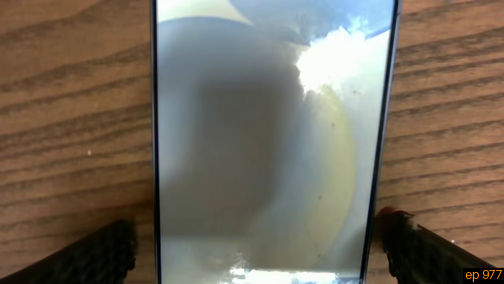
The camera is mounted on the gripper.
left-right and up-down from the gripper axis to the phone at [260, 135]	0.00 metres right; 0.04 metres up
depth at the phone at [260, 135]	0.08 metres
